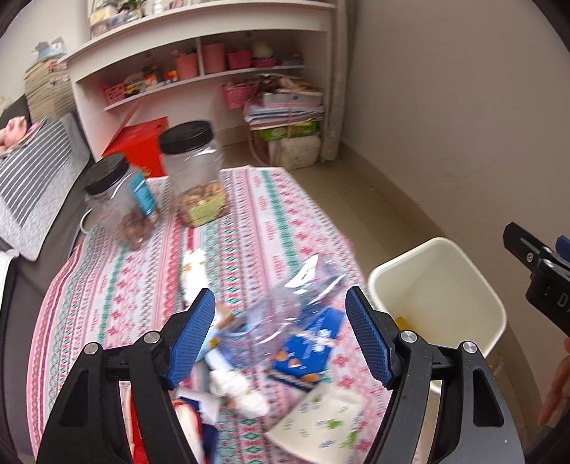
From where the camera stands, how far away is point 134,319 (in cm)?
26.3

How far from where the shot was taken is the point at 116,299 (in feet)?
0.926

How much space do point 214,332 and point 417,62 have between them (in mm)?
846

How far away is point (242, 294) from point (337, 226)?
1.732ft

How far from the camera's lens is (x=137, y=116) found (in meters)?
0.896

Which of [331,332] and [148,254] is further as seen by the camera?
[148,254]

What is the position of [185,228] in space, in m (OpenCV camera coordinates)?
(-0.182, -0.006, 0.389)

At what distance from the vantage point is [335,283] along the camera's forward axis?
24.0 cm

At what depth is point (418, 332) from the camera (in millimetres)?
462

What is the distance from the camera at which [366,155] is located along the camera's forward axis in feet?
2.975

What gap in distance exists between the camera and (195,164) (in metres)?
0.319

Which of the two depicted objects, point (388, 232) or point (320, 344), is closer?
point (320, 344)

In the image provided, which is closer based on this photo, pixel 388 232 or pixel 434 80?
pixel 434 80

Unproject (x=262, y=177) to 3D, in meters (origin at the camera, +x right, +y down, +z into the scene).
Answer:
(-0.048, -0.118, 0.486)

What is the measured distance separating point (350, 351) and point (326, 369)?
3.7cm

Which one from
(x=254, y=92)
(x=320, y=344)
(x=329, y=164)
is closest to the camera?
(x=320, y=344)

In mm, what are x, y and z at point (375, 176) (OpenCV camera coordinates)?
(378, -229, 876)

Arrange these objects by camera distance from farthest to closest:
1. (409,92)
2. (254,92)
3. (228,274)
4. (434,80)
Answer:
(254,92) > (409,92) > (434,80) > (228,274)

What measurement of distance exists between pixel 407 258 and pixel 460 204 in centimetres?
38.5

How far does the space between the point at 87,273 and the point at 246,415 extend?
39.2 cm

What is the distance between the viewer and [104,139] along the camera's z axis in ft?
2.228

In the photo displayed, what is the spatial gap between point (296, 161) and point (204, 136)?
2.297 feet

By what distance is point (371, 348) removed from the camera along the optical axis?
3.01 inches
